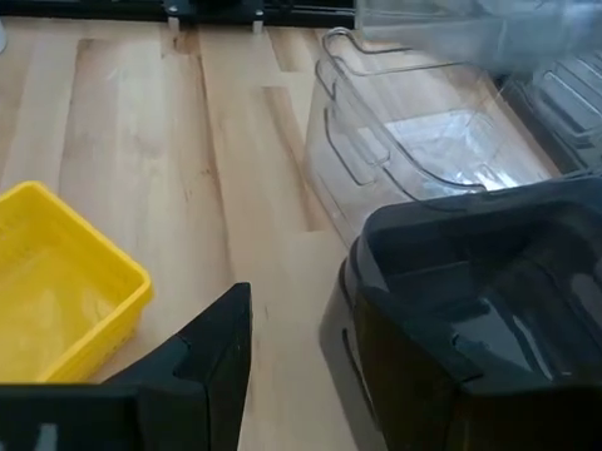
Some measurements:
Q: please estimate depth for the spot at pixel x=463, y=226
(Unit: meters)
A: It's about 0.27 m away.
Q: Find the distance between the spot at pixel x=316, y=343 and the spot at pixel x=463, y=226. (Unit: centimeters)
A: Somewhere around 13 cm.
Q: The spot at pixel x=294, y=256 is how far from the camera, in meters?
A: That's 0.34 m.
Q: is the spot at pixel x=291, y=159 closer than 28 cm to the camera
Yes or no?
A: no
